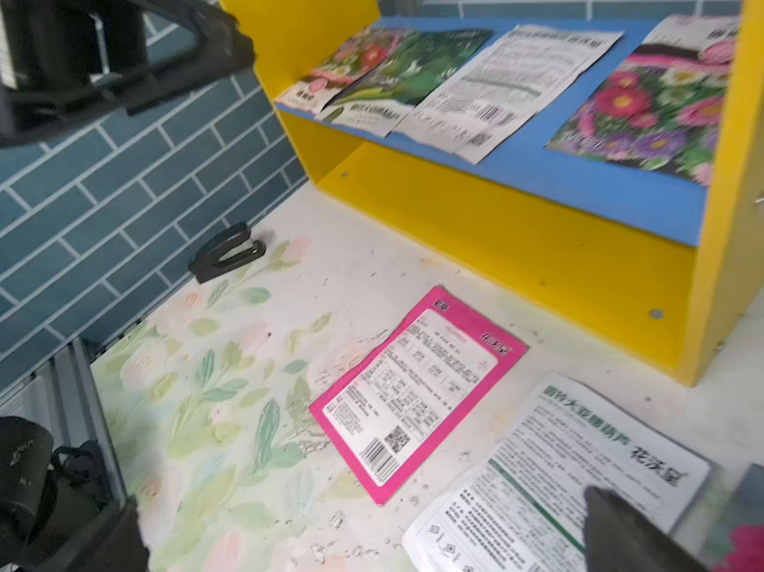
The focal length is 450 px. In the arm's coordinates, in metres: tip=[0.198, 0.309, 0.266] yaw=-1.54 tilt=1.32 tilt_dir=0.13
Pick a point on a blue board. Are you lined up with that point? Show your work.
Blue board: pixel (652, 201)
Where the gripper would land if lowered vertically: below the image
Gap right in the image ≈ 0.146 m
Gap up in the image ≈ 0.183 m
Image right, in the arm's axes = (cos(yaw), sin(yaw)) = (cos(-1.54), sin(-1.54)) = (0.031, -1.000)
Image up, in the arm's axes = (-sin(yaw), cos(yaw)) = (1.000, 0.031)
Move = gap right * image right + gap up * image up = 0.146 * (0.031, -1.000) + 0.183 * (1.000, 0.031) = (0.188, -0.140) m
Goal = tip + move = (0.198, 0.309) + (0.188, -0.140) = (0.386, 0.169) m
Length of the move = sqrt(0.188^2 + (-0.140)^2) = 0.234 m
Lined up (within 0.02 m)? 0.234 >= 0.02, so no
